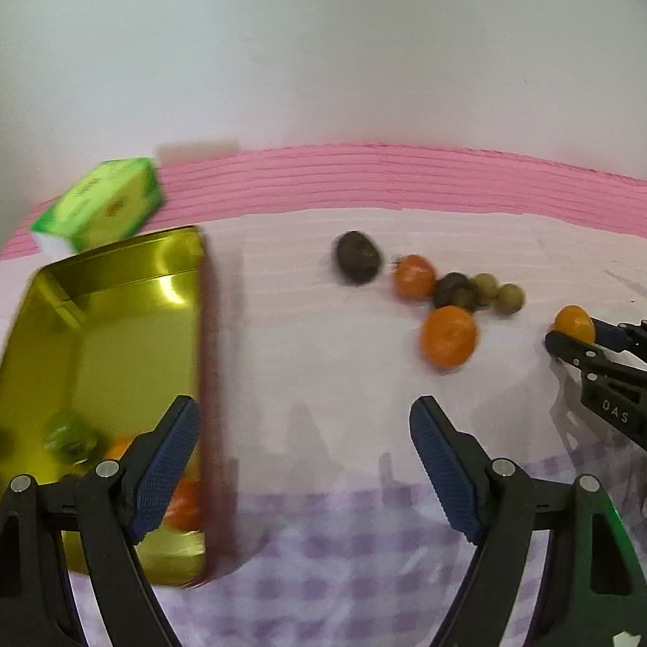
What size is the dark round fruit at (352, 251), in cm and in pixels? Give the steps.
Physical size ≈ 4.0 cm
Endpoints: (340, 236), (373, 278)
Apparent size = √((373 − 340)² + (278 − 236)²) = 53 px
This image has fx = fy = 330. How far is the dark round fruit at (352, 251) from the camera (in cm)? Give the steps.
Distance from the camera = focal length × physical size / apparent size = 330 × 4.0 / 53 = 24.9 cm
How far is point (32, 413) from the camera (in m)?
0.20
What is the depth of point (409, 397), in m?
0.20
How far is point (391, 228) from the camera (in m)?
0.29
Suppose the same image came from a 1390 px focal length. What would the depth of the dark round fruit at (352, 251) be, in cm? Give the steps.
Distance from the camera = focal length × physical size / apparent size = 1390 × 4.0 / 53 = 104.9 cm
